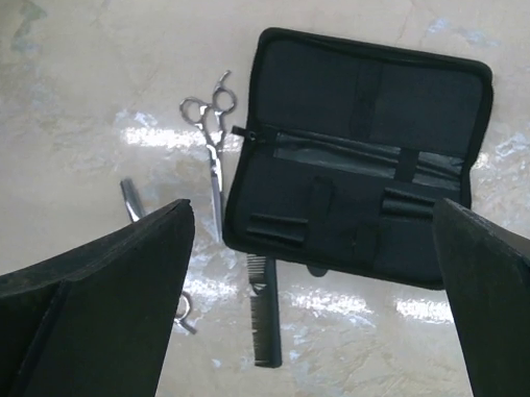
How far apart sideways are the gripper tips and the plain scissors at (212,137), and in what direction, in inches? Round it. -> left: 4 in
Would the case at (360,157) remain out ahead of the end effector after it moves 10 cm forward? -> yes
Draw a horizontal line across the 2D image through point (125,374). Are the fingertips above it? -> yes
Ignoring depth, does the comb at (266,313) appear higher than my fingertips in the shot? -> no
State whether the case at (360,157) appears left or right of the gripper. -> right
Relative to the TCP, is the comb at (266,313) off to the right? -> no
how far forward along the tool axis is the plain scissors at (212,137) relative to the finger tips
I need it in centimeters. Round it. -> 20 cm
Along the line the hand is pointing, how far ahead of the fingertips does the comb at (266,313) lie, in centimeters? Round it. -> 6 cm
